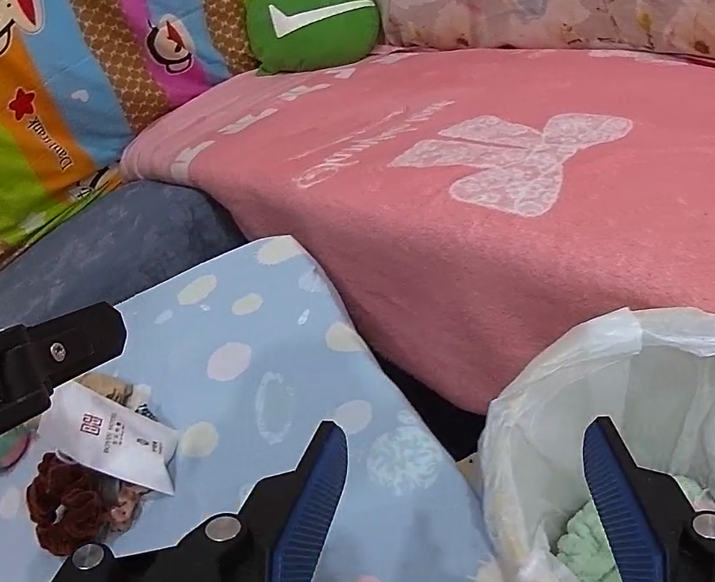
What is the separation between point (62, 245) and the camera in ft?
2.889

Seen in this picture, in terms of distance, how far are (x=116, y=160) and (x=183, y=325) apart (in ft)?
2.589

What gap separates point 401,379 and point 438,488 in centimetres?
32.9

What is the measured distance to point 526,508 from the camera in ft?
0.761

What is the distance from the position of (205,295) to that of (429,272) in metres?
0.244

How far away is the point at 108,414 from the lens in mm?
331

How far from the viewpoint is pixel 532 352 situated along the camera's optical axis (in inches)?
16.69

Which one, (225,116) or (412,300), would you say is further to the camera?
(225,116)

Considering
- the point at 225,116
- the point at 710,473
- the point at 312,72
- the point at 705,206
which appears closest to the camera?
the point at 710,473

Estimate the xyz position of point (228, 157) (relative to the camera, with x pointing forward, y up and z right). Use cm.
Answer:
(75.7, 21.1, -21.4)

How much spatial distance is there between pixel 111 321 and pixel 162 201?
0.773 m

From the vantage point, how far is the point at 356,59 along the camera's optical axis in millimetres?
1187

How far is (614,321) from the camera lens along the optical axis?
30.0 centimetres

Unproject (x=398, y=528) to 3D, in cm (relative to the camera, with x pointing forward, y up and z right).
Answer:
(26.1, -13.7, 1.9)

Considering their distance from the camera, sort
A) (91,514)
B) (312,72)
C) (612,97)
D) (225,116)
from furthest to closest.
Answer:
1. (312,72)
2. (225,116)
3. (612,97)
4. (91,514)

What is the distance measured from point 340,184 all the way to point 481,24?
28.63 inches

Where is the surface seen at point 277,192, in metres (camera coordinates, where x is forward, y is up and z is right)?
(0.622, 0.125, -0.106)

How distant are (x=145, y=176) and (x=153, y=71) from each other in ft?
0.882

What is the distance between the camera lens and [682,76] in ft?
2.040

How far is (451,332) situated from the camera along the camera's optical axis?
0.488 meters

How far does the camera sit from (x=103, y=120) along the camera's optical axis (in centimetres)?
97.6

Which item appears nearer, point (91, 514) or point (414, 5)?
point (91, 514)

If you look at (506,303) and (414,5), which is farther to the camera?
(414,5)
